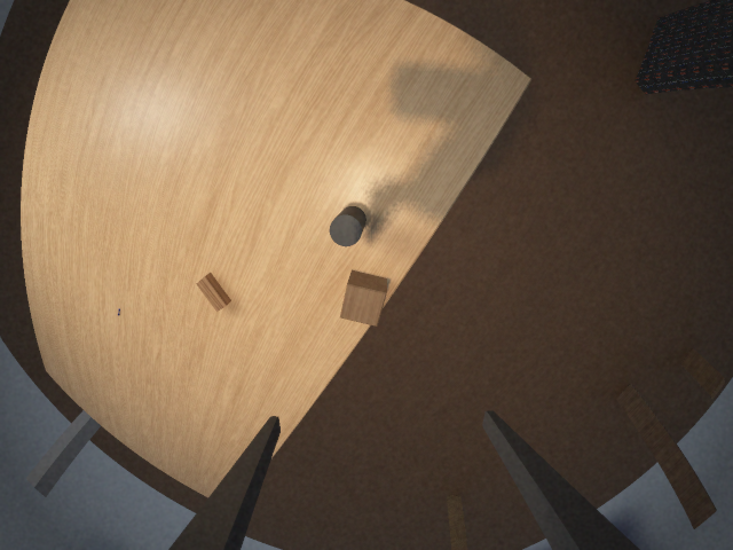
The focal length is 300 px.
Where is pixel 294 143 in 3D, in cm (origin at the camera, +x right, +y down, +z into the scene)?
(-7.7, -14.2, 29.3)

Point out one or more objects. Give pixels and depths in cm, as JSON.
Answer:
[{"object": "cylinder", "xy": [348, 226], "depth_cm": 26.8}, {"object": "cube", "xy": [364, 298], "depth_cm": 30.8}, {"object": "block", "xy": [213, 292], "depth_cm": 35.3}]

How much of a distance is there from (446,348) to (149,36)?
4.562ft

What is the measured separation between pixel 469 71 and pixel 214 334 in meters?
0.475

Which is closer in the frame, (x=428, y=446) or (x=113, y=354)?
(x=113, y=354)

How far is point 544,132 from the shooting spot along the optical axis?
35.07 inches

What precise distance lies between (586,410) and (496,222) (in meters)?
1.463

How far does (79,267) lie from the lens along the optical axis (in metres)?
0.382

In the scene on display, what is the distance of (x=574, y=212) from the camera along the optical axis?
38.98 inches

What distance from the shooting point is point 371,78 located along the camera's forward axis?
261 millimetres

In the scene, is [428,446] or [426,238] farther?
[428,446]

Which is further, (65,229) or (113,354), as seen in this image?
(113,354)

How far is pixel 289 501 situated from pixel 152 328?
250.1 cm

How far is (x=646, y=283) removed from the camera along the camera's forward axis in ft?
3.481

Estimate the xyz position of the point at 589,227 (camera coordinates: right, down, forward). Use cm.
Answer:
(95.0, -20.3, 100.4)

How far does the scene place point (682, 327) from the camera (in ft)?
3.712

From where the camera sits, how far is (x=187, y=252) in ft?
1.150

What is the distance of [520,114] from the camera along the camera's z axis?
2.881 ft
